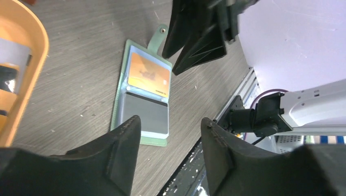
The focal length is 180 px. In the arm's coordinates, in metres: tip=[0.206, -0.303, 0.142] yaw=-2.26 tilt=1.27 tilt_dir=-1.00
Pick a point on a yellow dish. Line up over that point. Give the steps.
Yellow dish: at (40, 44)
Where the gripper would land: (102, 129)
Gap right in the picture ≈ -0.088 m
Gap up in the picture ≈ 0.072 m
Picture right, in the arm's axes = (cos(yaw), sin(yaw)) = (cos(-2.26), sin(-2.26)) = (-0.636, -0.772)
Picture up, in the arm's axes = (-sin(yaw), cos(yaw)) = (0.772, -0.636)
Move = gap right × picture right + gap up × picture up = -0.088 × (-0.636, -0.772) + 0.072 × (0.772, -0.636) = (0.112, 0.022) m
New position = tip + move = (0.206, -0.303) + (0.112, 0.022) = (0.318, -0.281) m
Distance to move = √(0.112² + 0.022²) = 0.114 m
Lined up to begin with (within 0.02 m)? 0.114 ≥ 0.02, so no
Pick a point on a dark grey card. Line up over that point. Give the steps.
Dark grey card: at (146, 114)
Where the gripper would land: (102, 129)
Gap right in the picture ≈ 0.058 m
Gap up in the picture ≈ 0.027 m
Picture right, in the arm's axes = (cos(yaw), sin(yaw)) = (cos(-2.26), sin(-2.26)) = (-0.636, -0.772)
Picture up, in the arm's axes = (-sin(yaw), cos(yaw)) = (0.772, -0.636)
Move = gap right × picture right + gap up × picture up = 0.058 × (-0.636, -0.772) + 0.027 × (0.772, -0.636) = (-0.016, -0.062) m
New position = tip + move = (0.206, -0.303) + (-0.016, -0.062) = (0.190, -0.365) m
Distance to move = √((-0.016)² + (-0.062)²) = 0.064 m
Lined up to begin with (within 0.02 m)? 0.064 ≥ 0.02, so no
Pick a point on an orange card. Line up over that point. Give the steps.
Orange card: at (148, 77)
Where the gripper would land: (102, 129)
Gap right in the picture ≈ 0.060 m
Gap up in the picture ≈ 0.089 m
Picture right, in the arm's axes = (cos(yaw), sin(yaw)) = (cos(-2.26), sin(-2.26)) = (-0.636, -0.772)
Picture up, in the arm's axes = (-sin(yaw), cos(yaw)) = (0.772, -0.636)
Move = gap right × picture right + gap up × picture up = 0.060 × (-0.636, -0.772) + 0.089 × (0.772, -0.636) = (0.031, -0.103) m
New position = tip + move = (0.206, -0.303) + (0.031, -0.103) = (0.237, -0.406) m
Distance to move = √(0.031² + (-0.103)²) = 0.108 m
Lined up to begin with (within 0.02 m)? 0.108 ≥ 0.02, so no
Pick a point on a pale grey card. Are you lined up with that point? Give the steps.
Pale grey card: at (12, 53)
Where the gripper would land: (102, 129)
Gap right in the picture ≈ -0.106 m
Gap up in the picture ≈ 0.066 m
Picture right, in the arm's axes = (cos(yaw), sin(yaw)) = (cos(-2.26), sin(-2.26)) = (-0.636, -0.772)
Picture up, in the arm's axes = (-sin(yaw), cos(yaw)) = (0.772, -0.636)
Move = gap right × picture right + gap up × picture up = -0.106 × (-0.636, -0.772) + 0.066 × (0.772, -0.636) = (0.118, 0.040) m
New position = tip + move = (0.206, -0.303) + (0.118, 0.040) = (0.324, -0.263) m
Distance to move = √(0.118² + 0.040²) = 0.125 m
Lined up (within 0.02 m)? 0.125 ≥ 0.02, so no
